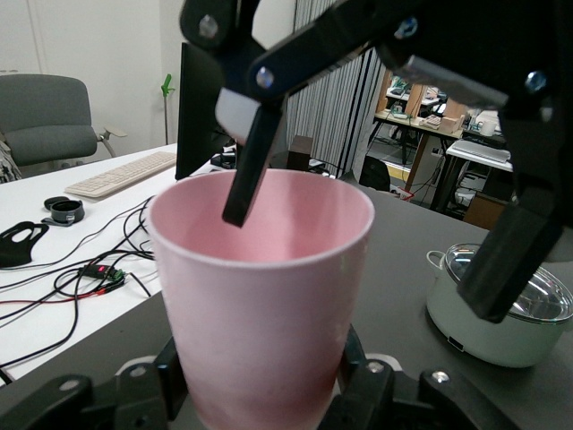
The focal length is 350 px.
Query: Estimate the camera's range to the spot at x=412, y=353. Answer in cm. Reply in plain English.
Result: 65.8cm.
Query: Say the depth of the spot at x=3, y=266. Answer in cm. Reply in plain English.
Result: The camera is 71.7cm from the spot at x=3, y=266.
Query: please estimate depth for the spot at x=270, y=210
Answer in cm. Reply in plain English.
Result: I'd say 14.4cm.
